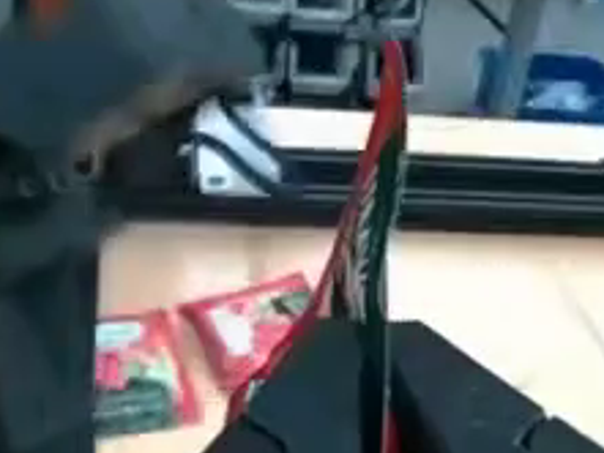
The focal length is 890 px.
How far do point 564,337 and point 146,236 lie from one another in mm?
232

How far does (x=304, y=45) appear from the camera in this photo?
6.649 feet

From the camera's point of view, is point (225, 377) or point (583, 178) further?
point (583, 178)

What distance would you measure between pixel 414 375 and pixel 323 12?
77.04 inches

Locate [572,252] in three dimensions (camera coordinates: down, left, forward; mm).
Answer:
(15, -162, 540)

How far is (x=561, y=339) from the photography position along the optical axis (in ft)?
1.52

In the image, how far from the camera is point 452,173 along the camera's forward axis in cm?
57.8

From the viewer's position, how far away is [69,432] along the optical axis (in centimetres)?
17.5

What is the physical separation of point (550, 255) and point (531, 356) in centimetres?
10.4

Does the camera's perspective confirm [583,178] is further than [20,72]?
Yes

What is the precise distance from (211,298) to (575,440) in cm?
38.8

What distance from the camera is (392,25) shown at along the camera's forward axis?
2043mm

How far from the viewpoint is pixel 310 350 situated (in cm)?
9.2

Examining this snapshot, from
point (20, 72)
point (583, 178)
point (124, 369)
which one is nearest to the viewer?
point (20, 72)

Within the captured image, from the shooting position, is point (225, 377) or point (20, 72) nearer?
point (20, 72)

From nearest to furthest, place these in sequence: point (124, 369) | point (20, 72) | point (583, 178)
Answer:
1. point (20, 72)
2. point (124, 369)
3. point (583, 178)

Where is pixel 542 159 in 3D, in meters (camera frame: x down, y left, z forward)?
(-0.046, -0.163, 0.608)

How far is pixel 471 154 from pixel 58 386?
0.47 meters

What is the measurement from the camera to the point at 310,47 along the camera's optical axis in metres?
2.03

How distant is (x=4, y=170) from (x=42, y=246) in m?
0.02

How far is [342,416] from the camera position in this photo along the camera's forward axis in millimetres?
76

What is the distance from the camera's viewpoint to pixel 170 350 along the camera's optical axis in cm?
41.6

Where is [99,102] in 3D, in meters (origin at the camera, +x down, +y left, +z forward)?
(-0.022, 0.036, 0.158)
